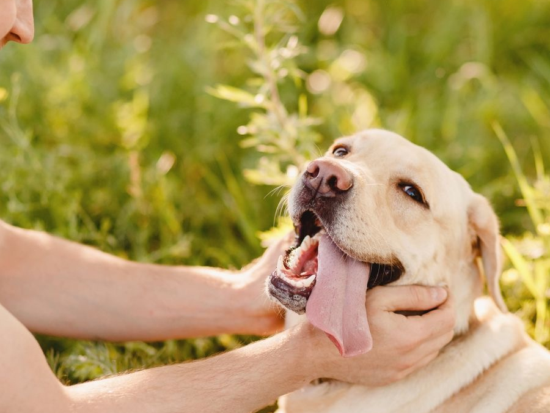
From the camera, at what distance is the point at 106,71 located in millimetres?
5243

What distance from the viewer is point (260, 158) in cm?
469

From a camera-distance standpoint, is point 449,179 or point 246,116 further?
point 246,116

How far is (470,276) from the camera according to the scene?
292cm

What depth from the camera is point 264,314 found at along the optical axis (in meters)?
3.26

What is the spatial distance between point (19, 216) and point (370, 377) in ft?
7.24

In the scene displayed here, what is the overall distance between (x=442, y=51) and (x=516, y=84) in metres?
0.67

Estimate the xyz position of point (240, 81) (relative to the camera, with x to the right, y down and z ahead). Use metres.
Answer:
(-0.27, -0.98, 5.44)

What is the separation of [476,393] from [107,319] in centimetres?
168

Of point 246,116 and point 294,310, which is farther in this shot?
point 246,116

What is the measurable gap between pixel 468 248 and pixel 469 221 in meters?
0.11

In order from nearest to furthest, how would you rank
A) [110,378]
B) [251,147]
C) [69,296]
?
[110,378]
[69,296]
[251,147]

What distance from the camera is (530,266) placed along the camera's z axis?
3.79 metres

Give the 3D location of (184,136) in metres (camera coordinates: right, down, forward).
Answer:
(-0.66, -0.51, 5.04)

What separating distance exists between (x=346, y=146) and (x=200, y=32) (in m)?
3.09

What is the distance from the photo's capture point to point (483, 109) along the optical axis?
5.16 m

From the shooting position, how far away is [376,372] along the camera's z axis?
266 cm

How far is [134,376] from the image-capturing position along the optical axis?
2503 mm

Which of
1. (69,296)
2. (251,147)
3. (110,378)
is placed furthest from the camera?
(251,147)

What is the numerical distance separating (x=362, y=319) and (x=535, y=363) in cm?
78

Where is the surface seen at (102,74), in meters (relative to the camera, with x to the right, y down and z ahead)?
(-1.30, -1.00, 5.20)

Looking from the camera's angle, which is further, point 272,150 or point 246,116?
point 246,116

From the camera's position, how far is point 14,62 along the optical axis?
4793 millimetres
